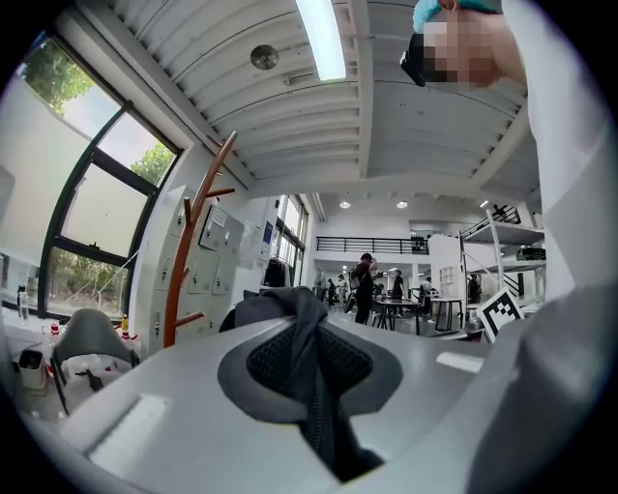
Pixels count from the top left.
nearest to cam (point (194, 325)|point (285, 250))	point (194, 325)
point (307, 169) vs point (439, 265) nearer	point (307, 169)
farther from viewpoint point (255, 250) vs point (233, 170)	point (255, 250)
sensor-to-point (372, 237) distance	6.6 m
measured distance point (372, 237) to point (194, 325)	7.0 m
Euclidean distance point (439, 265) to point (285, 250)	6.9 m
